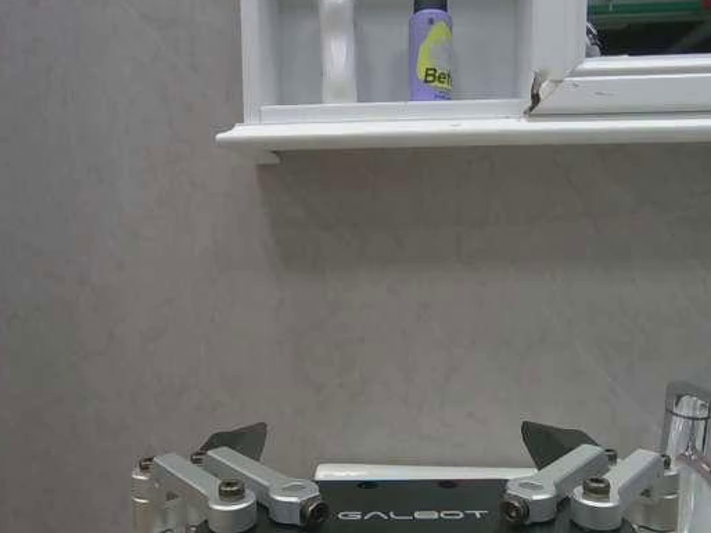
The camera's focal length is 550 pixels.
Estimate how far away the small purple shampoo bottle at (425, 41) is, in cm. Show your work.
Actual span ≈ 4.1 cm
Edges: (409, 41), (451, 41)
Span in the image = 451 - 409 = 42 px
Depth = focal length · actual span / span in the image = 550 · 4.1 / 42 = 53.7 cm
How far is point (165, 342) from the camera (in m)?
0.67
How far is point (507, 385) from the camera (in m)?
0.64
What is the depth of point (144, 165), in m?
0.65
